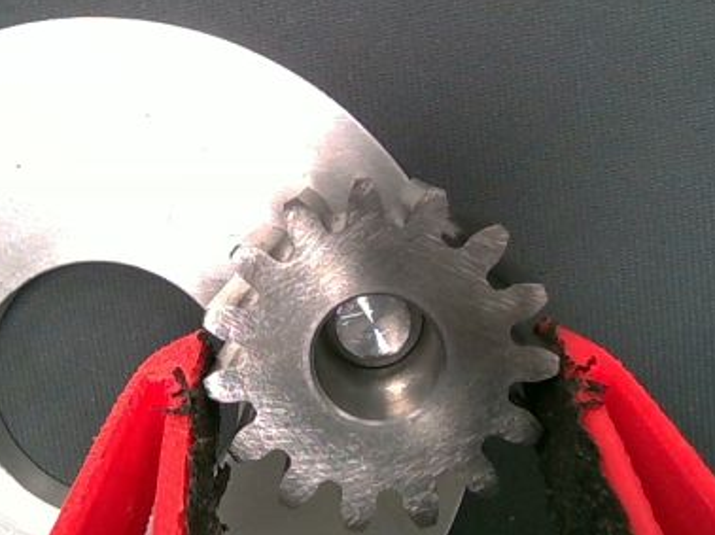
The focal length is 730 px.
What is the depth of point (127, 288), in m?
0.14
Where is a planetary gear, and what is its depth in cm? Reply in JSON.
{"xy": [392, 420], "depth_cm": 8.3}
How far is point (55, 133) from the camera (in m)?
0.13
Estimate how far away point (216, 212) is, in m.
0.13
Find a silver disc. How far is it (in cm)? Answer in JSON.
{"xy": [44, 146], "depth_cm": 12.8}
